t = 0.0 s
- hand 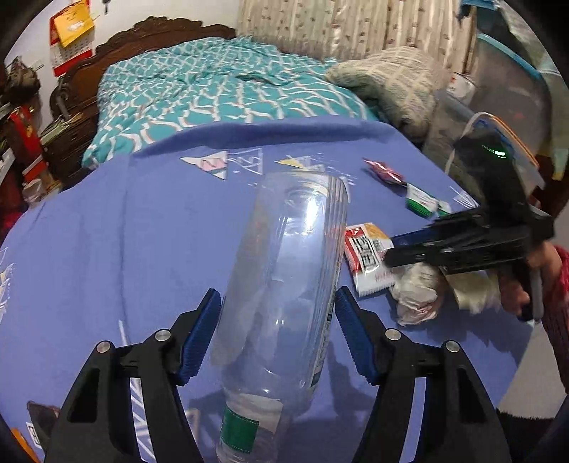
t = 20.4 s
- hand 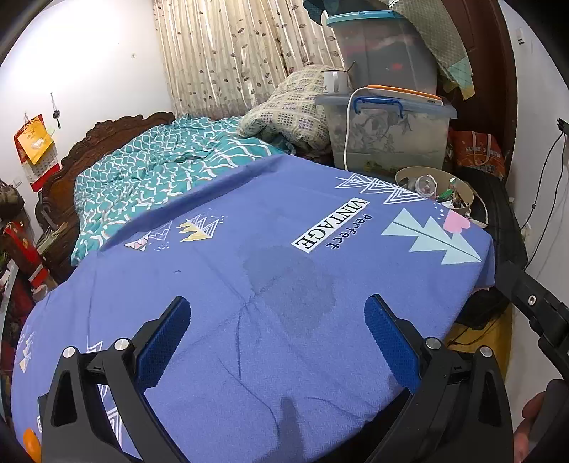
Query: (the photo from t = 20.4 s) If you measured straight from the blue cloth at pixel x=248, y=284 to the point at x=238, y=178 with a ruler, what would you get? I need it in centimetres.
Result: 39.5 cm.
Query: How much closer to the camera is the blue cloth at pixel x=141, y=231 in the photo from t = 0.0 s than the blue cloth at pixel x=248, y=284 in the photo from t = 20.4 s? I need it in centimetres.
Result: 5.2 cm.
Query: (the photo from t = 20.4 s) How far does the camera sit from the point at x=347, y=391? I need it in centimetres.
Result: 15.7 cm.
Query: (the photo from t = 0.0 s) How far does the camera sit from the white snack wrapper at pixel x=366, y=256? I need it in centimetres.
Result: 20.4 cm.
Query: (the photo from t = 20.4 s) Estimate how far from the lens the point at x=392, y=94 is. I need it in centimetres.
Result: 45.5 cm.
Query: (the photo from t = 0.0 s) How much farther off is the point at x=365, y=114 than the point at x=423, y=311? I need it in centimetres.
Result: 46.0 cm.
